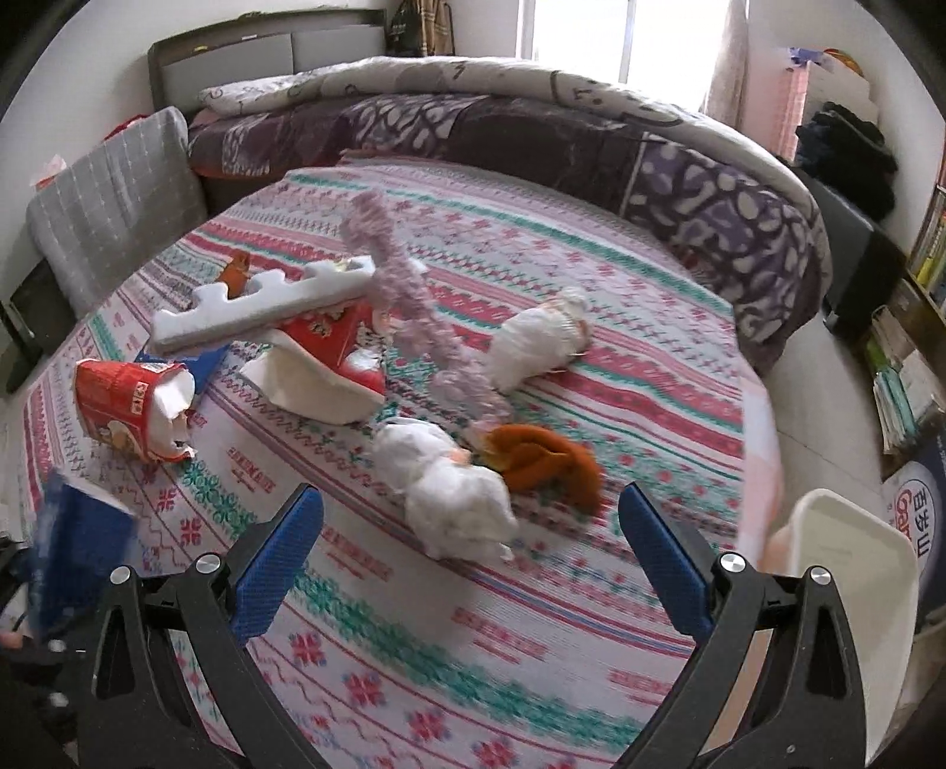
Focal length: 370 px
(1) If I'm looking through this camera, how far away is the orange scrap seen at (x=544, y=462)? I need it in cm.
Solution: 14.8
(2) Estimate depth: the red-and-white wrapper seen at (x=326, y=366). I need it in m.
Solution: 0.152
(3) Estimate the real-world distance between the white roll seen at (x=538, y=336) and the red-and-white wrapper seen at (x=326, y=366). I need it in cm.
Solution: 10.6
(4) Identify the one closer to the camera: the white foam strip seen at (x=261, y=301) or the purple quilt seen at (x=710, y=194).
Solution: white foam strip
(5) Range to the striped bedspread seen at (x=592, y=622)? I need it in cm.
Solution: 12.1
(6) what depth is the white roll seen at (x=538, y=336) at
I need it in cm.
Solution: 18.6
